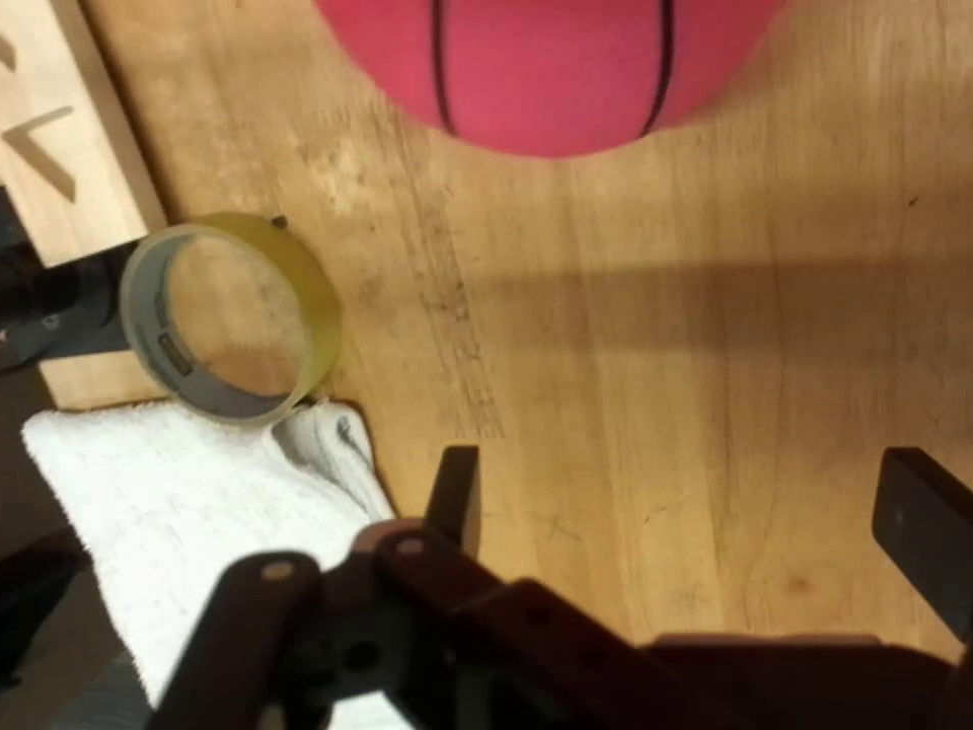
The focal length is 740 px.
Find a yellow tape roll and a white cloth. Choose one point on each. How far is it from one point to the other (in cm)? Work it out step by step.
Yellow tape roll: at (215, 398), depth ~ 31.8 cm
White cloth: at (193, 493), depth ~ 34.4 cm
Gap in the image plane ~ 5.0 cm
Depth gap = 34.4 - 31.8 = 2.6 cm
Distance = sqrt(gap in the image plane**2 + depth gap**2) = sqrt(5.0**2 + 2.6**2) = 5.6 cm
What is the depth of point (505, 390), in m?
0.296
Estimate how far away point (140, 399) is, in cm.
34.4
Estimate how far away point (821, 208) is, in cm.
24.3
